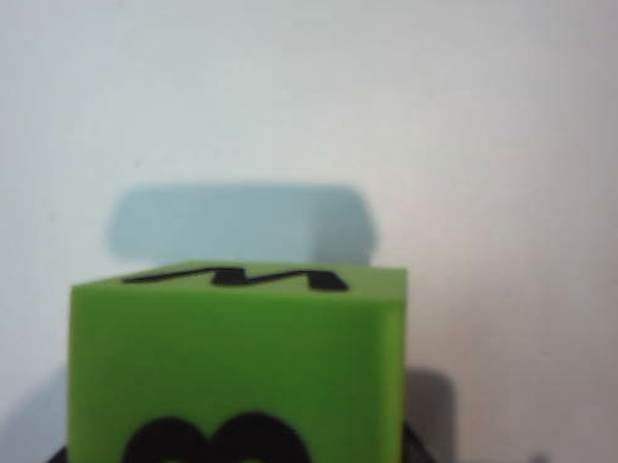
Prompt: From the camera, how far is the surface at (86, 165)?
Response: about 0.182 m

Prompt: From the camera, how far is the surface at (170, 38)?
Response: about 0.178 m

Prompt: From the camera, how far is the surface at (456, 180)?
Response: about 0.174 m

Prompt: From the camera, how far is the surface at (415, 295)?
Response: about 0.177 m

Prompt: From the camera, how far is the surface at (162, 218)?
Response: about 0.181 m

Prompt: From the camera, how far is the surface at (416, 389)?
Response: about 0.178 m

